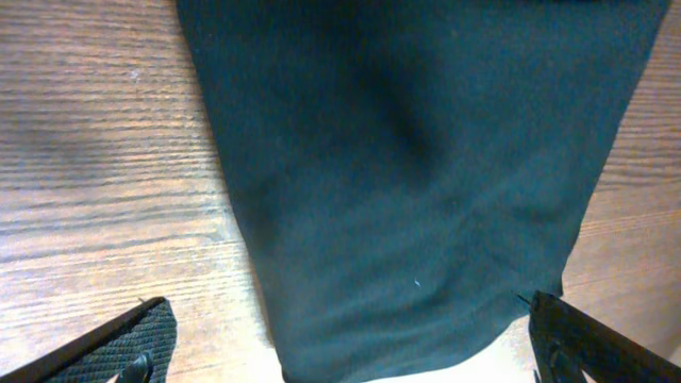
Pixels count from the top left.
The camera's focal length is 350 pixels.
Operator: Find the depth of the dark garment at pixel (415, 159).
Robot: Maybe 0.15 metres.
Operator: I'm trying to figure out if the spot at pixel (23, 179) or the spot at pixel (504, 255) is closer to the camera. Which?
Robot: That's the spot at pixel (23, 179).
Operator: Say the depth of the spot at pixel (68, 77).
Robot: Approximately 0.10 metres.
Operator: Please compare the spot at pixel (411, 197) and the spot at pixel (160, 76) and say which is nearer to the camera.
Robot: The spot at pixel (160, 76) is the nearer one.
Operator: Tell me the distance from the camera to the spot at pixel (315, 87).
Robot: Roughly 0.12 metres from the viewpoint.
